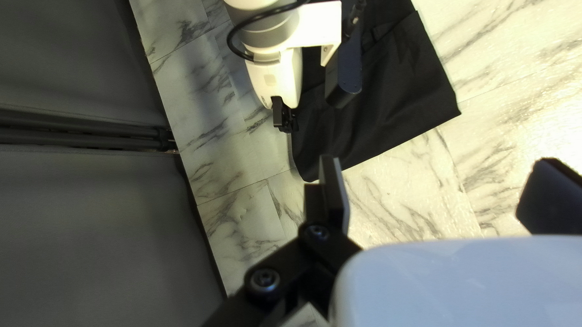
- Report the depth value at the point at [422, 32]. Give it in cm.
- roughly 51.0 cm
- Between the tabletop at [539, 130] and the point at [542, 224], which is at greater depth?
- the tabletop at [539, 130]
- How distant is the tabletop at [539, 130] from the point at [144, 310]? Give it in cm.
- roughly 63.3 cm
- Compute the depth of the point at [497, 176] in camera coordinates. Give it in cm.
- roughly 49.5 cm
